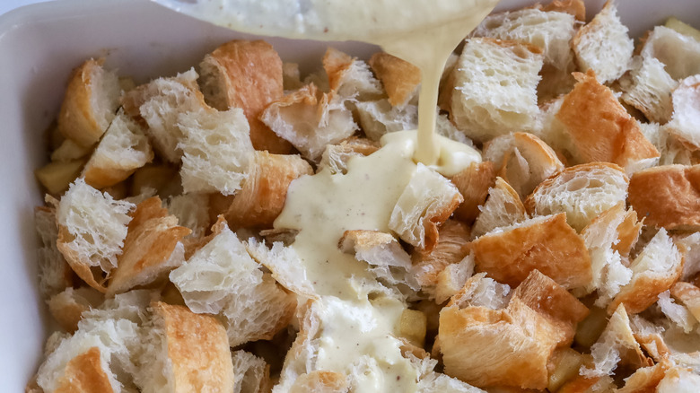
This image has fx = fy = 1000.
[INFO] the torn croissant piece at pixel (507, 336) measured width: 50 millimetres
